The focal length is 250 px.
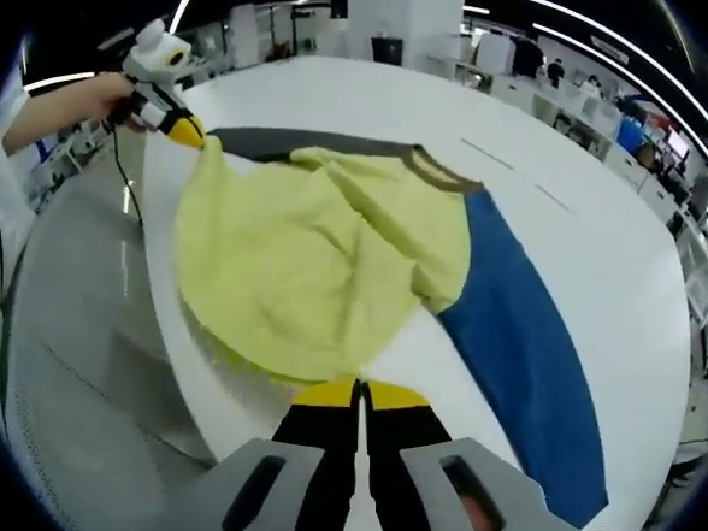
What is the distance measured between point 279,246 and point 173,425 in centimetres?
21.4

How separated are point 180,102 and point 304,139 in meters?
0.231

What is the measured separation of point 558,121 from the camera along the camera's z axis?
259.2cm

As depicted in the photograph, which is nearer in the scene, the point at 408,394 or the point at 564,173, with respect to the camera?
the point at 408,394

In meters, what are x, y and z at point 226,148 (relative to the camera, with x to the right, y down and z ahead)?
(-0.242, -0.221, 0.405)

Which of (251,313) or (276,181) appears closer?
(251,313)

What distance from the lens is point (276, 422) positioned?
15.7cm

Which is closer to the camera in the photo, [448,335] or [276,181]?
[448,335]

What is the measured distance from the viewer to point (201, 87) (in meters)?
1.032

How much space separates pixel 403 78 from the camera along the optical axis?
2.572 feet

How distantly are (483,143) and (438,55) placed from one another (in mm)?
2412

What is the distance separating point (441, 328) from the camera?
204 millimetres

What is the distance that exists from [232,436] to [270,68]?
65.70 inches

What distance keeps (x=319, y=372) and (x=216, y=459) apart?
0.116 metres

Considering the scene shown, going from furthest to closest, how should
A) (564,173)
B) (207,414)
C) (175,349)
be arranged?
(564,173), (175,349), (207,414)

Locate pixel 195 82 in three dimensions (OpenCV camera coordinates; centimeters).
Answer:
(-312.5, -356.9, 328.3)

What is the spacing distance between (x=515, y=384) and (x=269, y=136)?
20.62 inches

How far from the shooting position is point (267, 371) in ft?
0.579

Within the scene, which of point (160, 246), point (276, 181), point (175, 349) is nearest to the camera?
point (175, 349)

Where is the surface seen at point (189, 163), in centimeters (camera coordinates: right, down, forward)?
(-31.8, -19.7, 38.9)

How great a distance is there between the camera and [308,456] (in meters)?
0.053

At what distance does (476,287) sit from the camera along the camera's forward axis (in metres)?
0.222

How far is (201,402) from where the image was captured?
0.522 ft
